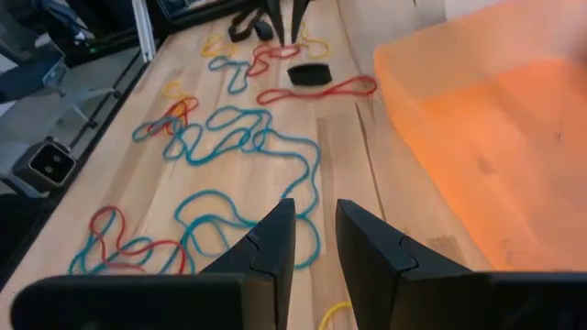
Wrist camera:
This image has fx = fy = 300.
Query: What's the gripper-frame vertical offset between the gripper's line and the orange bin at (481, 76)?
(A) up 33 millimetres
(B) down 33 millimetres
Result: (A) up 33 millimetres
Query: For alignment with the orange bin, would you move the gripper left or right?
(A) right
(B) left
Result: (A) right
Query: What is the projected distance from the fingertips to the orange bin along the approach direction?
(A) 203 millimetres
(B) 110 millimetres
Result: (A) 203 millimetres
